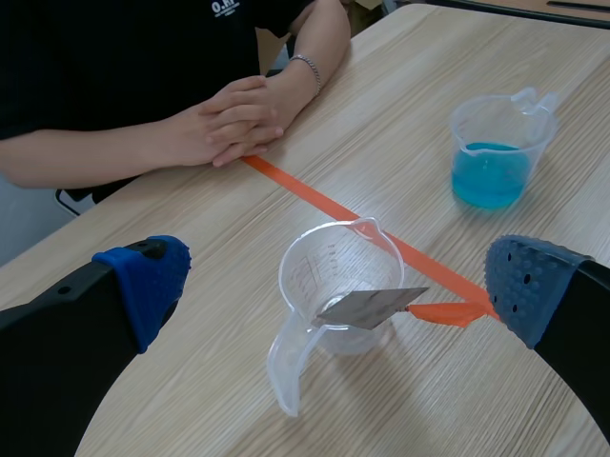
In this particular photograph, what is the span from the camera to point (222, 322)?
0.369 metres

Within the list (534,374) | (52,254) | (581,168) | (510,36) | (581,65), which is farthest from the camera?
(510,36)

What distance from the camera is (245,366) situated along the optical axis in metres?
0.336

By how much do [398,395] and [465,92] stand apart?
0.439 metres

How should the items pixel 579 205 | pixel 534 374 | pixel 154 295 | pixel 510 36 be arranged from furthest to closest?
pixel 510 36, pixel 579 205, pixel 534 374, pixel 154 295

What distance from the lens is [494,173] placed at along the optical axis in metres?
0.351

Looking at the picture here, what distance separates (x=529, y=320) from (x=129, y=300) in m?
0.096

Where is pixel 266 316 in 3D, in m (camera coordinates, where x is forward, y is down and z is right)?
(0.364, 0.078, -0.040)

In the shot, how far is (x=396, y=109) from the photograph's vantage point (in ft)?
1.769

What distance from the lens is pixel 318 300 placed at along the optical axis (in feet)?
1.182

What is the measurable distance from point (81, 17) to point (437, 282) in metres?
0.514

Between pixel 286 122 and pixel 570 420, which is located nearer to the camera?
pixel 570 420

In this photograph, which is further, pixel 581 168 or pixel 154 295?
pixel 581 168

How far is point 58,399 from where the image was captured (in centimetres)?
6.8

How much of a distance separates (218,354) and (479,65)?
55.9cm

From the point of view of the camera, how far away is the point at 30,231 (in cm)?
71.0

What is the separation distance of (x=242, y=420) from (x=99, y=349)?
261 millimetres

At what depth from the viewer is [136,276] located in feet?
0.294

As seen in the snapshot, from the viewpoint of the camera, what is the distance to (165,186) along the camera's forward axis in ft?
1.708

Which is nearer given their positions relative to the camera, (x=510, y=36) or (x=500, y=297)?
(x=500, y=297)

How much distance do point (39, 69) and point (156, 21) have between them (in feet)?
0.537

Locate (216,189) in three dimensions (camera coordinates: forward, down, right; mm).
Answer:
(498, -61, -120)

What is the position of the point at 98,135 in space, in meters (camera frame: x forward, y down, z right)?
(0.486, -0.132, -0.273)
